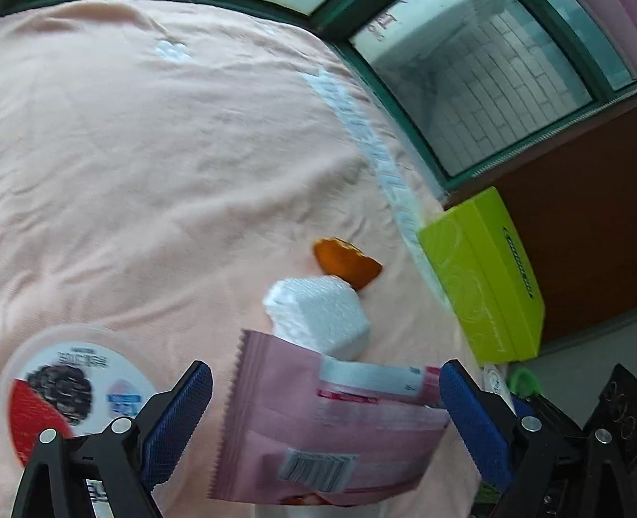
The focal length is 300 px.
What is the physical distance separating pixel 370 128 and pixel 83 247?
40.3 cm

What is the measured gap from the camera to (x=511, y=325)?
0.967ft

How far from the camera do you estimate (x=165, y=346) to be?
0.420 feet

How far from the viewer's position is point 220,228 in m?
0.177

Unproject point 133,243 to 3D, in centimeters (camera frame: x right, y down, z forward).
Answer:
(-9.8, -1.0, 13.6)

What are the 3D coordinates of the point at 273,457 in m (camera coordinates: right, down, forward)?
(-0.017, 0.073, 0.092)

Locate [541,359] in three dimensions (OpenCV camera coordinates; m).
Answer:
(0.615, 0.264, 0.613)

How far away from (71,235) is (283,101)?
24.9cm

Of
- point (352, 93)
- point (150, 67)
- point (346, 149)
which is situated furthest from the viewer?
point (352, 93)

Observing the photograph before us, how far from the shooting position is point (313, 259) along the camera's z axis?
0.219 m

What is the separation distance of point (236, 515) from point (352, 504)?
6.2 centimetres

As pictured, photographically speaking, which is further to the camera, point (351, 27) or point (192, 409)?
point (351, 27)

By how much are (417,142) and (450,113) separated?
23.43 inches

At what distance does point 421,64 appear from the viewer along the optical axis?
31.10 inches

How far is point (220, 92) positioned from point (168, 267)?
17.7 centimetres

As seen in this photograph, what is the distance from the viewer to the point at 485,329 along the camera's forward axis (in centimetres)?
32.2

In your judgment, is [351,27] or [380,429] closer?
[380,429]

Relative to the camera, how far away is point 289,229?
0.704 feet

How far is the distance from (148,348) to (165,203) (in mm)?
85

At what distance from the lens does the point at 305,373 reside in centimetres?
9.8

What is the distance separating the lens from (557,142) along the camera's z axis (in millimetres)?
313

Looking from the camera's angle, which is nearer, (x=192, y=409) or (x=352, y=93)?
(x=192, y=409)

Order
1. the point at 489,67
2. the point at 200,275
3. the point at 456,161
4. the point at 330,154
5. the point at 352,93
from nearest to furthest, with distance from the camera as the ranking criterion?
the point at 200,275 → the point at 330,154 → the point at 352,93 → the point at 489,67 → the point at 456,161
